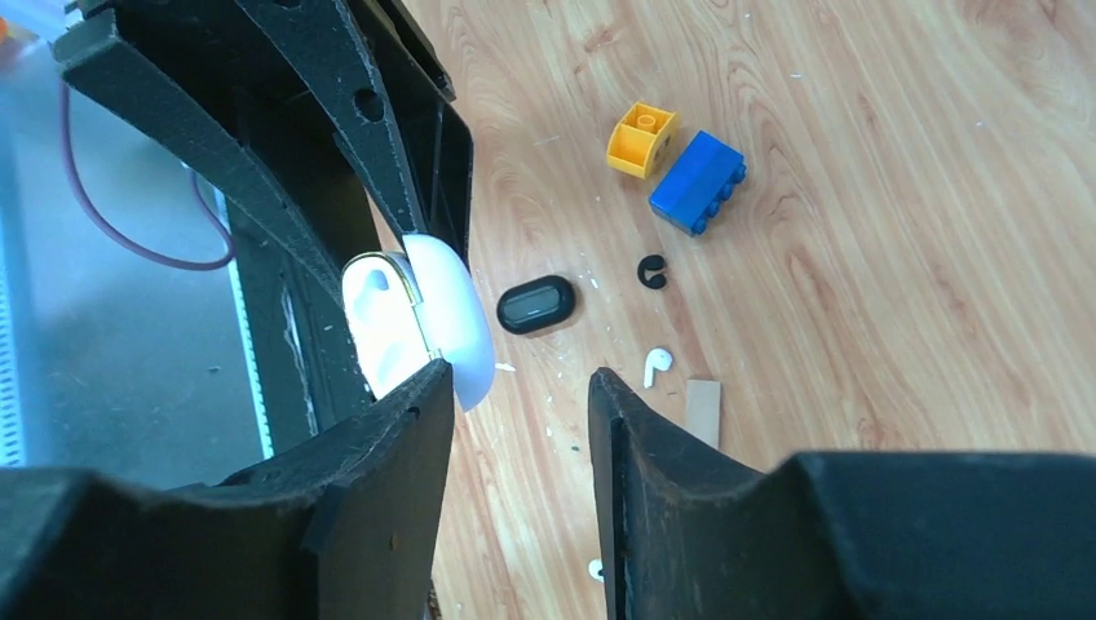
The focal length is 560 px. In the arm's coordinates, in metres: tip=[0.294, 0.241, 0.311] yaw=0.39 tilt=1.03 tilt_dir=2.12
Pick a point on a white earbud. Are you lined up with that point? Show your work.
White earbud: pixel (659, 358)
Going straight down, the gripper lands at: (637, 378)
Offset right in the picture ≈ 0.018 m
Offset up in the picture ≈ 0.015 m
Picture right, in the arm's axes = (cos(yaw), sin(yaw)) = (cos(0.39), sin(0.39)) = (0.925, 0.380)
Picture up, in the arm's axes = (-sin(yaw), cos(yaw)) = (-0.380, 0.925)
Move = offset right * picture right + offset up * picture up = 0.018 * (0.925, 0.380) + 0.015 * (-0.380, 0.925) = (0.011, 0.021) m
New position = tip + move = (0.294, 0.241) + (0.011, 0.021) = (0.305, 0.262) m
Length of the move = sqrt(0.011^2 + 0.021^2) = 0.024 m
Lined up (within 0.02 m)? 0.024 >= 0.02, so no
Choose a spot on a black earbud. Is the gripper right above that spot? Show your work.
Black earbud: pixel (652, 264)
Going straight down, the gripper lands at: (637, 378)
Offset right in the picture ≈ 0.015 m
Offset up in the picture ≈ 0.088 m
Picture right, in the arm's axes = (cos(yaw), sin(yaw)) = (cos(0.39), sin(0.39)) = (0.925, 0.380)
Picture up, in the arm's axes = (-sin(yaw), cos(yaw)) = (-0.380, 0.925)
Move = offset right * picture right + offset up * picture up = 0.015 * (0.925, 0.380) + 0.088 * (-0.380, 0.925) = (-0.020, 0.087) m
New position = tip + move = (0.294, 0.241) + (-0.020, 0.087) = (0.274, 0.328) m
Length of the move = sqrt((-0.020)^2 + 0.087^2) = 0.089 m
Lined up (within 0.02 m)? 0.089 >= 0.02, so no
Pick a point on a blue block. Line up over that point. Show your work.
Blue block: pixel (706, 173)
Going straight down, the gripper lands at: (637, 378)
Offset right in the picture ≈ 0.057 m
Offset up in the picture ≈ 0.146 m
Picture right, in the arm's axes = (cos(yaw), sin(yaw)) = (cos(0.39), sin(0.39)) = (0.925, 0.380)
Picture up, in the arm's axes = (-sin(yaw), cos(yaw)) = (-0.380, 0.925)
Move = offset right * picture right + offset up * picture up = 0.057 * (0.925, 0.380) + 0.146 * (-0.380, 0.925) = (-0.003, 0.157) m
New position = tip + move = (0.294, 0.241) + (-0.003, 0.157) = (0.291, 0.398) m
Length of the move = sqrt((-0.003)^2 + 0.157^2) = 0.157 m
Lined up to begin with (within 0.02 m)? 0.157 >= 0.02, so no
